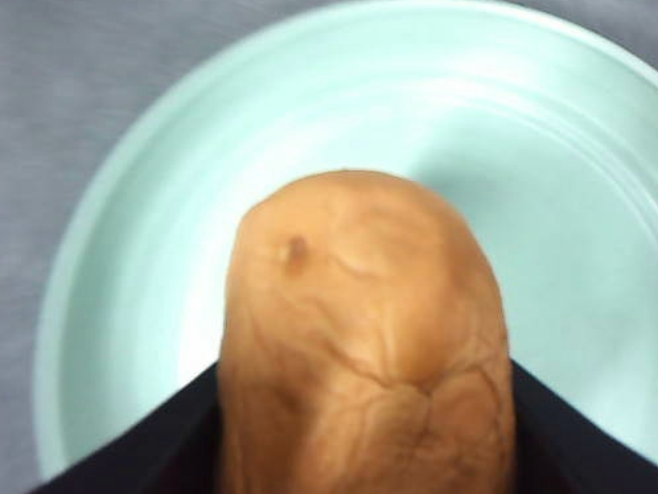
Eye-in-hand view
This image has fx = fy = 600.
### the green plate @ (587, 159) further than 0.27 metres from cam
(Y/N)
N.

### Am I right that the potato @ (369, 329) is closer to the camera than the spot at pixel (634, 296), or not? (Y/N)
Y.

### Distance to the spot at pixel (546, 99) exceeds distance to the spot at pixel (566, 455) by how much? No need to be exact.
Roughly 0.09 metres.

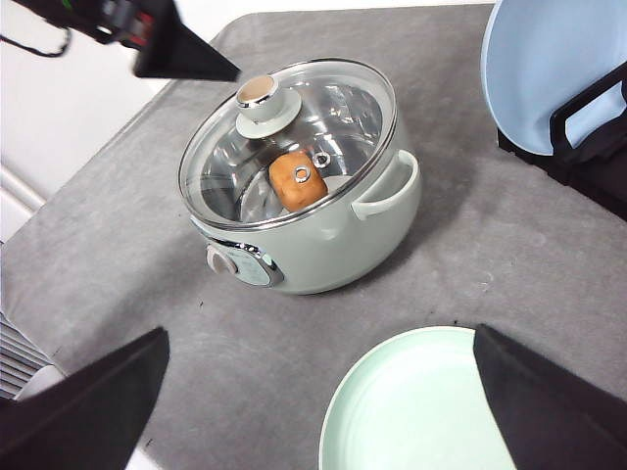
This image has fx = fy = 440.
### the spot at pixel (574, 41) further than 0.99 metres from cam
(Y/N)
N.

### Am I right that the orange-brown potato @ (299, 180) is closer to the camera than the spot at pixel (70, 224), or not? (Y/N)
Y.

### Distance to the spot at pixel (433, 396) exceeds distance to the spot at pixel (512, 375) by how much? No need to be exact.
Roughly 0.27 metres.

